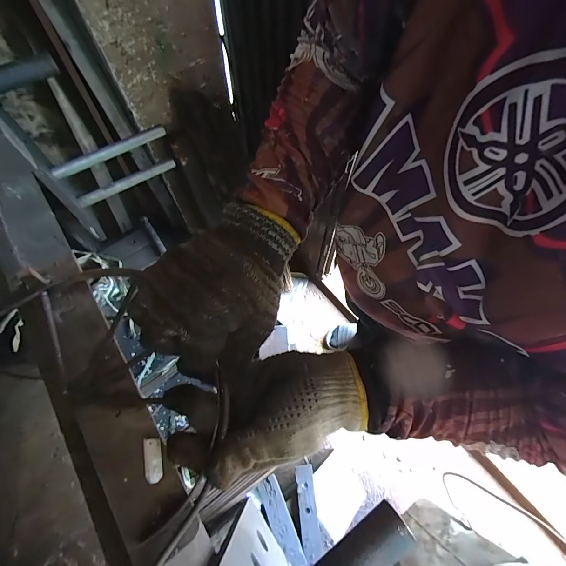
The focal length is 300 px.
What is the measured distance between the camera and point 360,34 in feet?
0.731

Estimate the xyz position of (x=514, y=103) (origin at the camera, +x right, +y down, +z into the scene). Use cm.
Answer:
(11.1, -8.7, 14.7)

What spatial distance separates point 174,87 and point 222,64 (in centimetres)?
16.7

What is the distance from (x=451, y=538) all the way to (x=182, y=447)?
2.843 ft

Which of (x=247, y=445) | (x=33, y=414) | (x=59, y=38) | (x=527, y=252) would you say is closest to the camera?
(x=527, y=252)

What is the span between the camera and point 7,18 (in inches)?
25.05

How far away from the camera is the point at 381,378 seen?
0.272 meters

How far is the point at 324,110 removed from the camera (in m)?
0.261

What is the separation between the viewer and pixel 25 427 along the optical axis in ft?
3.679

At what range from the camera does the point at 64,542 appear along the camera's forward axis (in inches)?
38.76

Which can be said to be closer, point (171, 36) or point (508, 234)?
point (508, 234)

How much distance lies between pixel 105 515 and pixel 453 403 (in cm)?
29.3

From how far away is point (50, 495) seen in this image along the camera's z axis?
105.7cm

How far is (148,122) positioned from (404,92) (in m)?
0.868

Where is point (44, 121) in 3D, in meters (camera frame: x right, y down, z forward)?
(-0.653, -0.442, 0.834)

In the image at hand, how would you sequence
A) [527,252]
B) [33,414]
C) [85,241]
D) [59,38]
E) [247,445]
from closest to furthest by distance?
[527,252] → [247,445] → [59,38] → [85,241] → [33,414]

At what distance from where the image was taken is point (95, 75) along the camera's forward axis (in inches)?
28.33

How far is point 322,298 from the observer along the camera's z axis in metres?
1.282

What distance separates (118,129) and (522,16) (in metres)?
0.958

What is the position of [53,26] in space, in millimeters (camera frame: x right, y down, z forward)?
(-495, -554, 659)

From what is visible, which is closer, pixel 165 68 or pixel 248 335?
pixel 248 335

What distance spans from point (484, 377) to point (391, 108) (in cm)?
23.6

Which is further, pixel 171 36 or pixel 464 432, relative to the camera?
pixel 171 36
